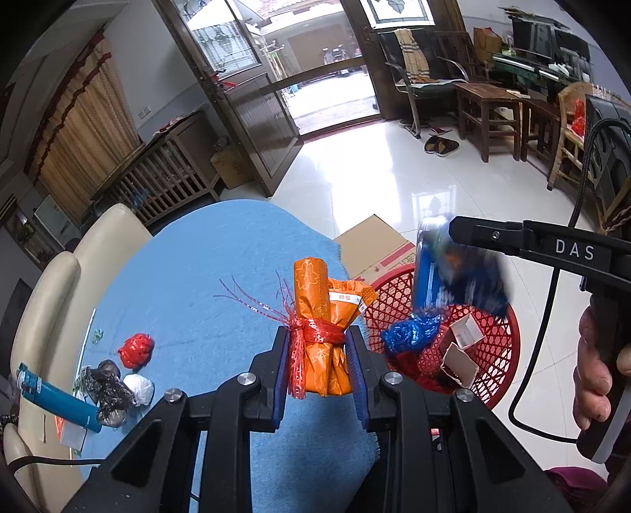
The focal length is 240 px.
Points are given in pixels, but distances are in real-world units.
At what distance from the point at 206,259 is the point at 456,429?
0.485m

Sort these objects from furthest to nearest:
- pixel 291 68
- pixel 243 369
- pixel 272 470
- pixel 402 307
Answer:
pixel 291 68
pixel 402 307
pixel 243 369
pixel 272 470

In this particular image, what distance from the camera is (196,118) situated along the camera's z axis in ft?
5.720

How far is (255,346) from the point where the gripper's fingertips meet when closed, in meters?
0.187

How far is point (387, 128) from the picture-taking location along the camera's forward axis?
1.925m

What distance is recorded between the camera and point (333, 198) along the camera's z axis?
149.2 cm

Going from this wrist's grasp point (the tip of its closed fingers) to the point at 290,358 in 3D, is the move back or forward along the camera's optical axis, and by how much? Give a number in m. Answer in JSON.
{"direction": "back", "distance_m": 0.029}

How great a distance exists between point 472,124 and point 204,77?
2.000 meters

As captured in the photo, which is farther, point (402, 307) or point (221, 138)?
point (221, 138)

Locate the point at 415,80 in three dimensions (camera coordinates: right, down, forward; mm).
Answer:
(825, -1565, 1401)

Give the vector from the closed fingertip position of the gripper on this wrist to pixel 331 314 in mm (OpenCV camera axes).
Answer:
(9, -13, -9)

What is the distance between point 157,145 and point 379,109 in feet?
6.970

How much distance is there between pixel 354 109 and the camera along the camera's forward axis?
237.2 centimetres

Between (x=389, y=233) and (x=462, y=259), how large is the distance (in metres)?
0.430

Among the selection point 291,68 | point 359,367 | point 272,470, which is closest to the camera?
point 359,367

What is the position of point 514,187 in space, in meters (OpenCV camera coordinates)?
(1.174, -0.489, 0.998)

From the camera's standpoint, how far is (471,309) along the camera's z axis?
1.053ft

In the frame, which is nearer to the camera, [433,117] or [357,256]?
[357,256]

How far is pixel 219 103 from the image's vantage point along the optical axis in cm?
117.3

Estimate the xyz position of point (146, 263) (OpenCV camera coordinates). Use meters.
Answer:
(-0.491, -0.023, 0.581)

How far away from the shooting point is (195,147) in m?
1.729

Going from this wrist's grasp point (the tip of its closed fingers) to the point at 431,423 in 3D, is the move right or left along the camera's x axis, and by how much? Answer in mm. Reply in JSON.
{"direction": "right", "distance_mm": 39}

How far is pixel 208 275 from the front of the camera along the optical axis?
0.419 meters

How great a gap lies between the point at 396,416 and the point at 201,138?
7.893 feet

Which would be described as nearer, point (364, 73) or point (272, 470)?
point (272, 470)

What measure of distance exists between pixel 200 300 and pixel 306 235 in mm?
213

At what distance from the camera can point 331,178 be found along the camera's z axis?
165.1cm
